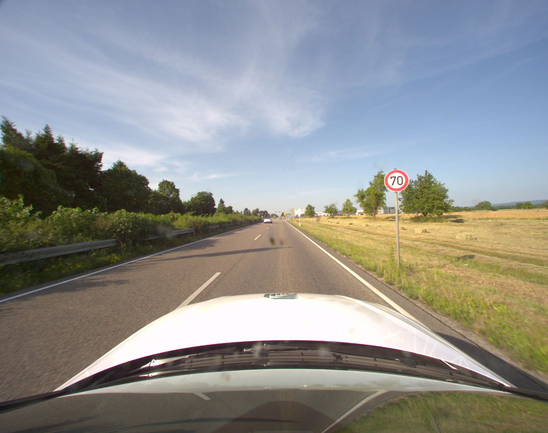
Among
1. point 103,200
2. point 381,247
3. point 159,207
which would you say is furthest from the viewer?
point 159,207

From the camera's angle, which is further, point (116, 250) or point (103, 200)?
point (103, 200)

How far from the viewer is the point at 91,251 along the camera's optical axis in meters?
7.09

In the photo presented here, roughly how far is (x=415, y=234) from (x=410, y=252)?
9.51m

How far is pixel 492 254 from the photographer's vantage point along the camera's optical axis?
29.0 feet

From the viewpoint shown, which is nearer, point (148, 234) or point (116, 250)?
point (116, 250)

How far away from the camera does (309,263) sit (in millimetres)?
6592

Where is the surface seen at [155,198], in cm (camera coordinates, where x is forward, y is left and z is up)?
(4196, 2502, 348)

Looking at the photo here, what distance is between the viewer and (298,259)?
713 cm

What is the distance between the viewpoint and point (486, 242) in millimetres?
11899

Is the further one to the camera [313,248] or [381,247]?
[381,247]

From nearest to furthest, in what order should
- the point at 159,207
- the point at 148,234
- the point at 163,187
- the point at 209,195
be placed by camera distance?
the point at 148,234 → the point at 159,207 → the point at 163,187 → the point at 209,195

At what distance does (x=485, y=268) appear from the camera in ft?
22.2

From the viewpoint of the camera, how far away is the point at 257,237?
1481cm

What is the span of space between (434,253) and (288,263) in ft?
24.3

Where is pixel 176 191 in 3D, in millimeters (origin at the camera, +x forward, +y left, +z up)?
(48067, 23877, 5505)

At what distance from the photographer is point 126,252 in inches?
317

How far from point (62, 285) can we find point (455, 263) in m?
11.5

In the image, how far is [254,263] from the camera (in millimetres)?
6748

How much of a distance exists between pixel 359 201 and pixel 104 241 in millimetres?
43018

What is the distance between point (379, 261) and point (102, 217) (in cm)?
1066

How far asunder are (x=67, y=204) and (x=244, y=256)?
1143 inches

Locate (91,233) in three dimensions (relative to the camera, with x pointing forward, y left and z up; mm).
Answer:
(7787, 7069, -682)
